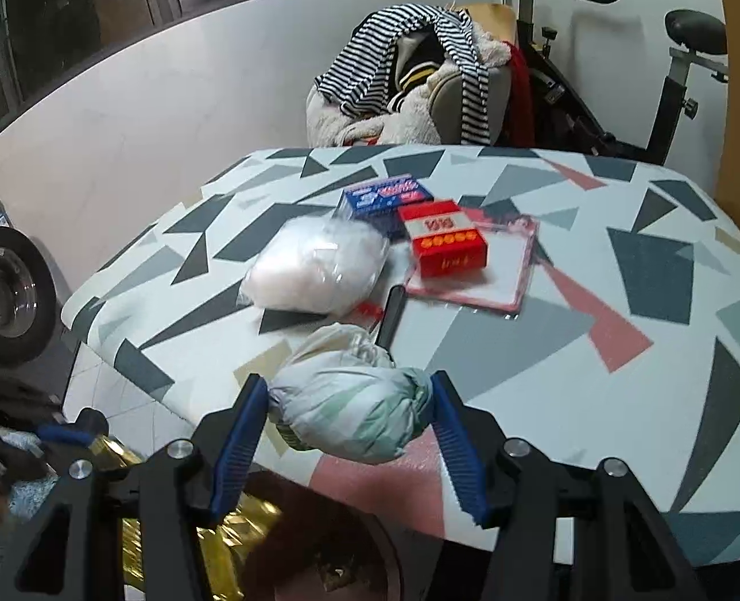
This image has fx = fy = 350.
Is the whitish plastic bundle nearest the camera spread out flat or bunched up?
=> It is bunched up into a crumpled bundle.
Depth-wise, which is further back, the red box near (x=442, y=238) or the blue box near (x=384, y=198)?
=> blue box
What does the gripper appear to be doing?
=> It appears to be picking up or moving a crumpled plastic bundle at the table's edge.
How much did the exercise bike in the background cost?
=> The photo can't tell us that.
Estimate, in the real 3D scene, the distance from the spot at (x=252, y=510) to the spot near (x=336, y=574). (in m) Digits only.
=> 0.378
